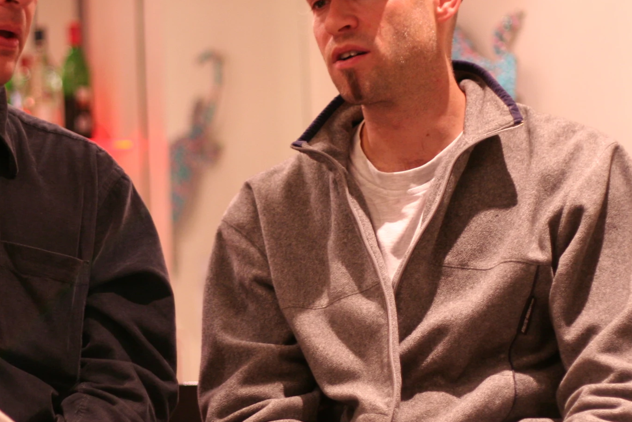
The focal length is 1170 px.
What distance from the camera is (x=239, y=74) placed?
4.49m

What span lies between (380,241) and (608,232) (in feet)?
1.19

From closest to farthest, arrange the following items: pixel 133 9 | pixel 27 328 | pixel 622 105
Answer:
1. pixel 27 328
2. pixel 622 105
3. pixel 133 9

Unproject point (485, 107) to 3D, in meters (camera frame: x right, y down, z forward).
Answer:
(0.28, -0.17, 1.97)

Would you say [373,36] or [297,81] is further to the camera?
[297,81]

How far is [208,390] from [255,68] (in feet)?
8.94

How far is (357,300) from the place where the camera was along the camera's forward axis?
1.87 meters

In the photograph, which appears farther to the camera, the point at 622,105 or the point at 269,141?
the point at 269,141

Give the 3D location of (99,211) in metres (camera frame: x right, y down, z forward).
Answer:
(-0.35, 0.00, 1.87)

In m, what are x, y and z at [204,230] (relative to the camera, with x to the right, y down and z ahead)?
(-0.42, 0.07, 4.40)

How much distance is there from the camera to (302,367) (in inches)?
75.9

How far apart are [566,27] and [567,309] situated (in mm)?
1599

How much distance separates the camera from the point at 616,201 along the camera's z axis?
5.92 ft

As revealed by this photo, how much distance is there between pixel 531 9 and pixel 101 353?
1986 mm

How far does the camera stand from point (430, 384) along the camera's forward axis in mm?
1828

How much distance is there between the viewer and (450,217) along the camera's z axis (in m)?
1.89

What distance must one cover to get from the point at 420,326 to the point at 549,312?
199mm

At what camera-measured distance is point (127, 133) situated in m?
4.41

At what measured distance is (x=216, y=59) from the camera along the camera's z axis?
14.7 ft

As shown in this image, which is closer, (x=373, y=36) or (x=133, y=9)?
(x=373, y=36)

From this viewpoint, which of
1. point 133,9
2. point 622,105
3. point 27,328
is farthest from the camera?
point 133,9

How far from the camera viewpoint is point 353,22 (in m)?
1.96

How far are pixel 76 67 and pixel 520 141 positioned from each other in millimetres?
2988
